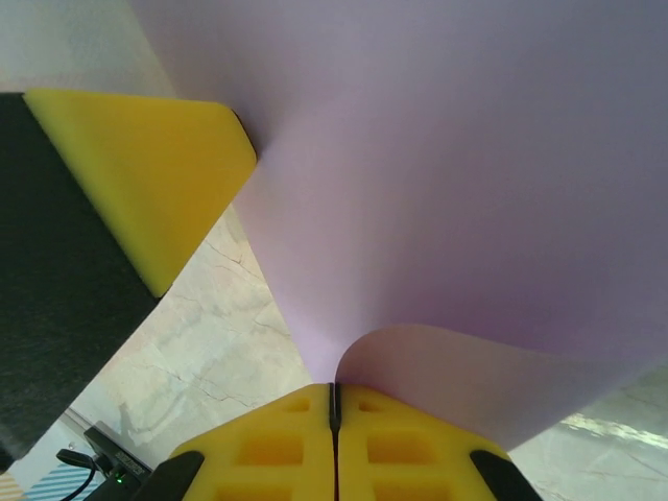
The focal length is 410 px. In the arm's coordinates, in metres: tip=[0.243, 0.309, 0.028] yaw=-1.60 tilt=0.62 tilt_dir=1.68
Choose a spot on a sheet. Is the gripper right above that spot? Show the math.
Sheet: at (449, 157)
Spot straight below the gripper: (375, 358)
Offset right in the image ≈ 0.012 m
Offset up in the image ≈ 0.054 m
Image right, in the arm's axes = (cos(yaw), sin(yaw)) = (cos(-1.60), sin(-1.60)) = (-0.029, -1.000)
Image up, in the arm's axes = (-sin(yaw), cos(yaw)) = (1.000, -0.029)
Move = offset right · image right + offset up · image up = 0.012 · (-0.029, -1.000) + 0.054 · (1.000, -0.029) = (0.054, -0.014) m
Goal = tip + move = (0.243, 0.309) + (0.054, -0.014) = (0.297, 0.295) m
Length of the move = √(0.054² + (-0.014)²) = 0.056 m
Lined up (within 0.02 m)? 0.056 ≥ 0.02, so no
